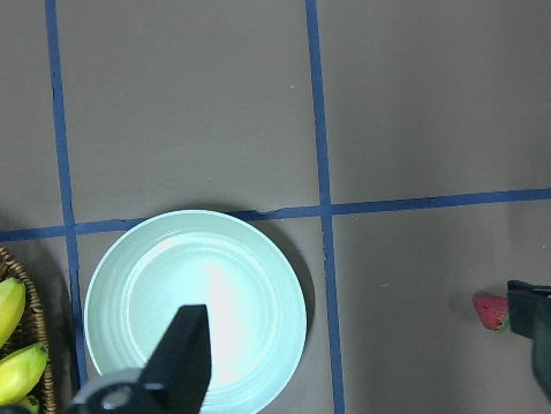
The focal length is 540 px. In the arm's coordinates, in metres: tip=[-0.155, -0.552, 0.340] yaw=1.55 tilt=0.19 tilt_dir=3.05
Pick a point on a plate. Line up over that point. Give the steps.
Plate: at (188, 256)
Going straight down, the gripper lands at: (348, 222)
Gap right in the picture ≈ -0.147 m
Gap up in the picture ≈ -0.029 m
Picture right, in the arm's axes = (cos(yaw), sin(yaw)) = (cos(1.55), sin(1.55)) = (0.021, 1.000)
Picture up, in the arm's axes = (-sin(yaw), cos(yaw)) = (-1.000, 0.021)
Move = gap right · picture right + gap up · picture up = -0.147 · (0.021, 1.000) + (-0.029) · (-1.000, 0.021) = (0.026, -0.148) m
New position = tip + move = (-0.155, -0.552) + (0.026, -0.148) = (-0.129, -0.700) m
Length of the move = √(0.026² + (-0.148)²) = 0.150 m
Lined up before the move (within 0.02 m)? 0.150 ≥ 0.02, so no
